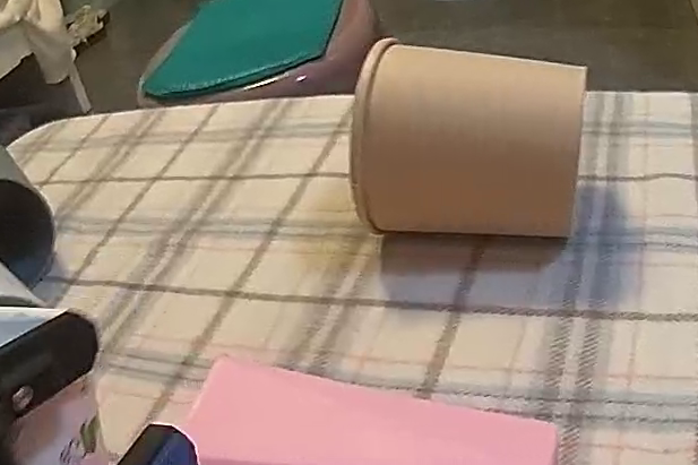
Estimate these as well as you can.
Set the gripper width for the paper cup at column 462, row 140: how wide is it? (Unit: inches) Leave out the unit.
3.4

